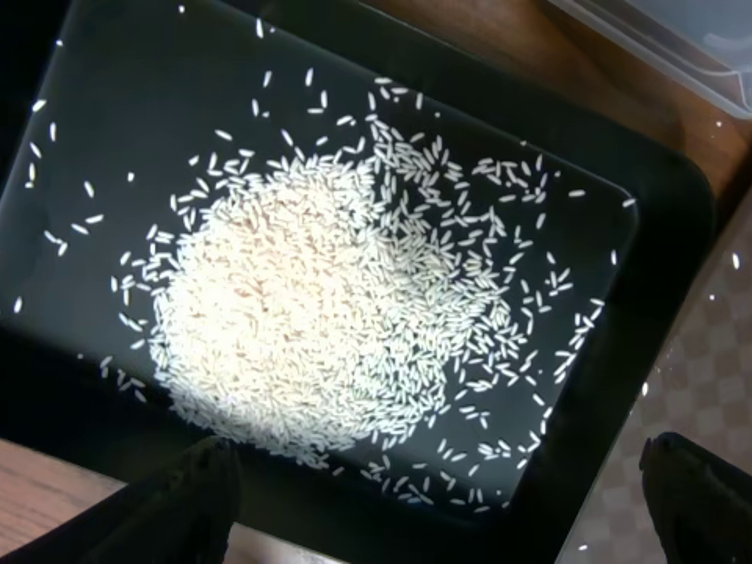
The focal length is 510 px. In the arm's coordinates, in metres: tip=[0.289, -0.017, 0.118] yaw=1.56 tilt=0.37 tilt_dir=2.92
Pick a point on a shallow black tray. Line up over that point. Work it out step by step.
Shallow black tray: at (7, 390)
Spot straight below the gripper: (411, 334)
Offset right in the image ≈ -0.160 m
Offset up in the image ≈ -0.020 m
Image right, in the arm's axes = (cos(yaw), sin(yaw)) = (cos(1.56), sin(1.56)) = (0.011, 1.000)
Image up, in the arm's axes = (-sin(yaw), cos(yaw)) = (-1.000, 0.011)
Move = offset right · image right + offset up · image up = -0.160 · (0.011, 1.000) + (-0.020) · (-1.000, 0.011) = (0.018, -0.160) m
New position = tip + move = (0.289, -0.017) + (0.018, -0.160) = (0.307, -0.177) m
Distance to move = √(0.018² + (-0.160)²) = 0.161 m
Lined up already (within 0.02 m)? 0.161 ≥ 0.02, so no
